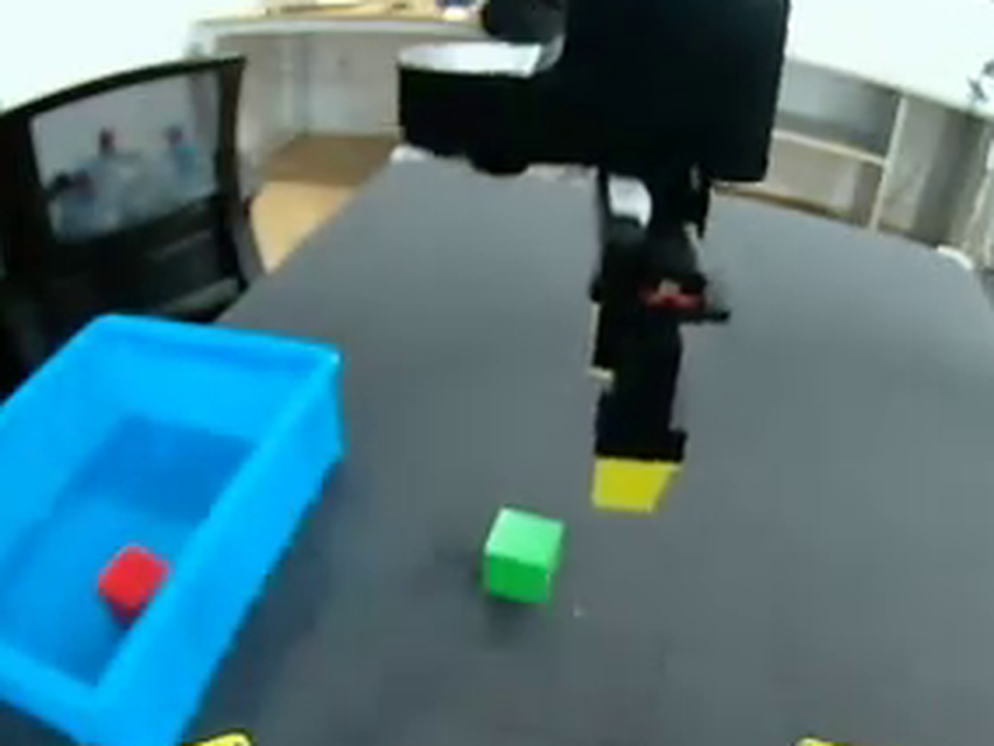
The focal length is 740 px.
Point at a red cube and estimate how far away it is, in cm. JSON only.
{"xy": [127, 586], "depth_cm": 30.1}
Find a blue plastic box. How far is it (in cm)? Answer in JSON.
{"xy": [183, 443], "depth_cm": 41.7}
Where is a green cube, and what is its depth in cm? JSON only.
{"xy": [526, 541], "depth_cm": 34.4}
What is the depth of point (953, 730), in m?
0.306
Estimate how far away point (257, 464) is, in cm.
31.0
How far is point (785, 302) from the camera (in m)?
0.616
